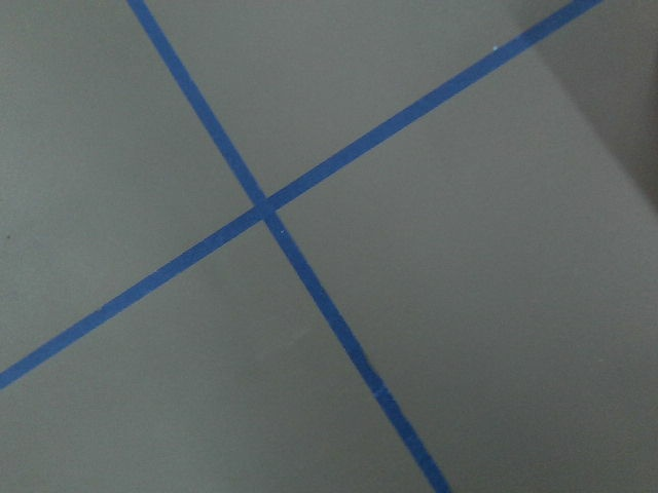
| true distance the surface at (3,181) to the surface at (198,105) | 15.0cm |
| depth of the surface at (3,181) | 33.3cm |
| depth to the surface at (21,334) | 32.9cm |
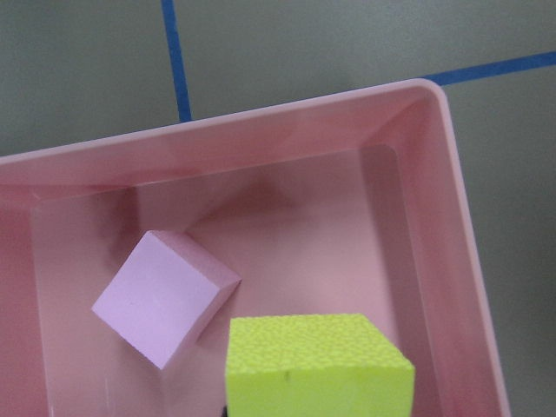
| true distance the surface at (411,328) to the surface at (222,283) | 14.0cm |
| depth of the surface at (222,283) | 26.5cm |
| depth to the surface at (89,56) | 33.6cm |
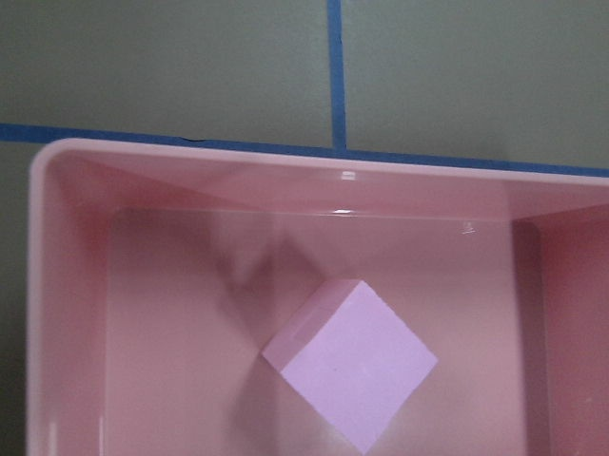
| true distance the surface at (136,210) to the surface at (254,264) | 7.7cm |
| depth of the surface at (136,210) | 26.1cm |
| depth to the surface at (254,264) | 27.7cm |
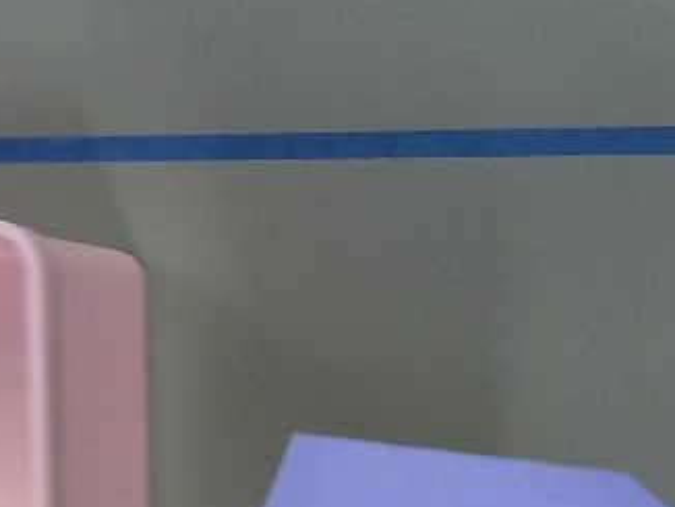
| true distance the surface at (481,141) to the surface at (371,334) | 8.7cm |
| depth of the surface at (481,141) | 36.9cm |
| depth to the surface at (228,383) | 38.8cm |
